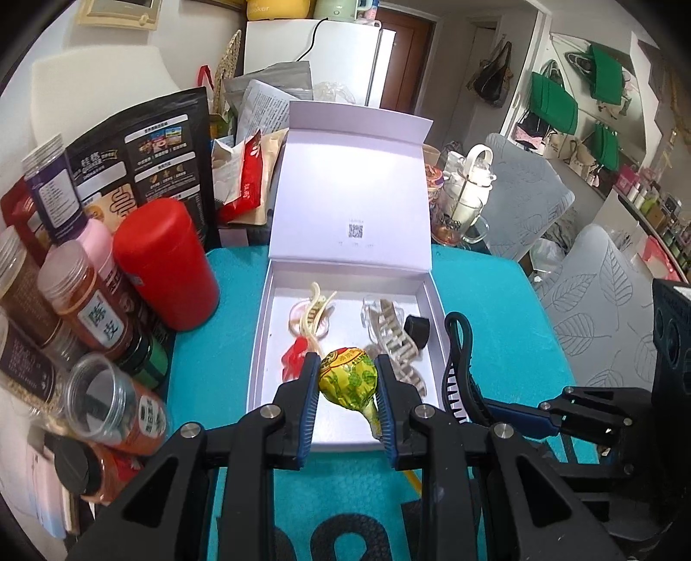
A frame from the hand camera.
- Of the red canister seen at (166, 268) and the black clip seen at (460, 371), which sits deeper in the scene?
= red canister
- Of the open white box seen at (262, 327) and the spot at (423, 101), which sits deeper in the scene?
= spot at (423, 101)
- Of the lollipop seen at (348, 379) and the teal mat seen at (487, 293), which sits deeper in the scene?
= teal mat
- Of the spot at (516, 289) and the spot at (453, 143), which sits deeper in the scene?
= spot at (453, 143)
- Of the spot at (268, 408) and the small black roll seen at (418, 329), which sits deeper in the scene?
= small black roll seen at (418, 329)
